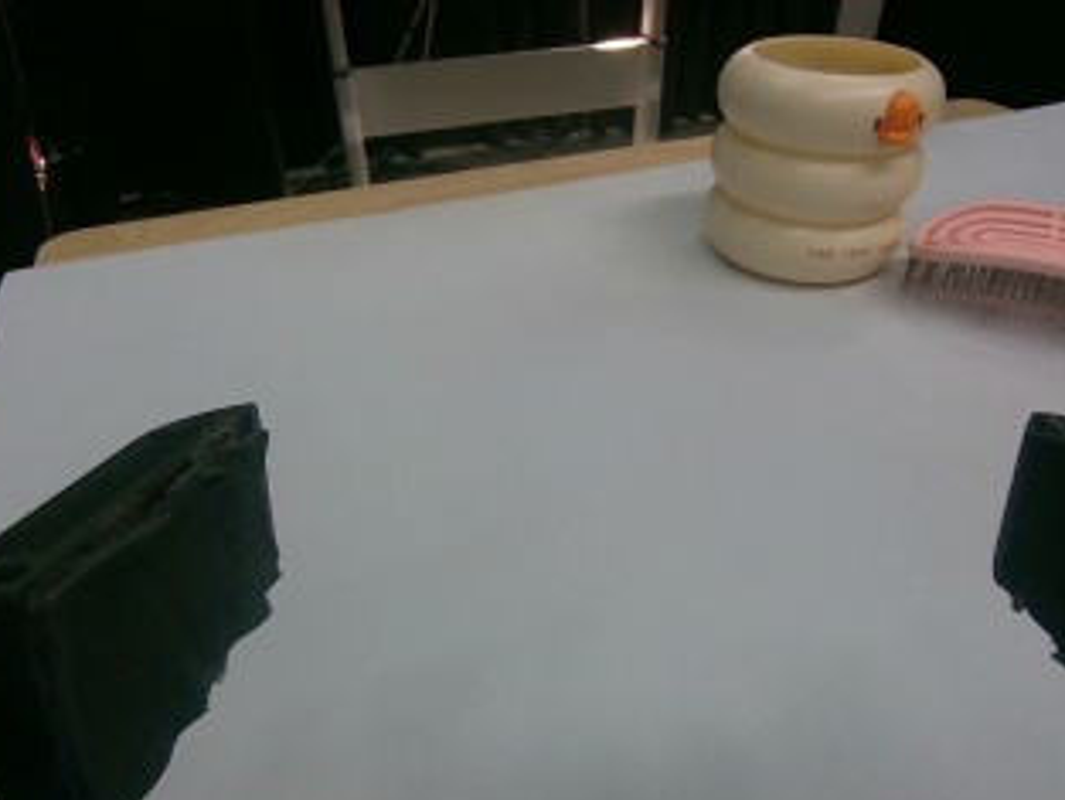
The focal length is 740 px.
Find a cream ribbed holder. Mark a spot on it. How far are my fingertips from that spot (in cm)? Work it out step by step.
Where the fingertips would meet: at (627, 458), depth ~ 11.4 cm
Cream ribbed holder: at (831, 100), depth ~ 31.5 cm
Ahead = object depth - fingertip depth = 31.5 - 11.4 = 20.1 cm
Right of the fingertips ~ 10.5 cm
Down from the fingertips ~ -14.0 cm
Straight-line distance = sqrt(ahead**2 + right**2 + down**2) = sqrt(20.1**2 + 10.5**2 + (-14.0)**2) = 26.7 cm
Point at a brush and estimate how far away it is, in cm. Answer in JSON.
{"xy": [1042, 260], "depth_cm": 32.6}
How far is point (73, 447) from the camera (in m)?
0.272
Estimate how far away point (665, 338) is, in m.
0.333
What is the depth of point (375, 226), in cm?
42.5
